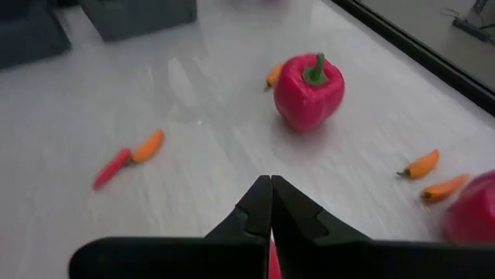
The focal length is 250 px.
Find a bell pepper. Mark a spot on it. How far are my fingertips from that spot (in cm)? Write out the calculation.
Where the fingertips would meet: pixel (272, 183), depth ~ 10.9 cm
Bell pepper: pixel (309, 92), depth ~ 26.4 cm
Ahead = object depth - fingertip depth = 26.4 - 10.9 = 15.5 cm
Right of the fingertips ~ 5.4 cm
Down from the fingertips ~ -6.9 cm
Total distance = sqrt(ahead**2 + right**2 + down**2) = sqrt(15.5**2 + 5.4**2 + (-6.9)**2) = 17.8 cm
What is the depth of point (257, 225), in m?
0.063
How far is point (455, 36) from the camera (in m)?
1.953
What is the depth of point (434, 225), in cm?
24.9
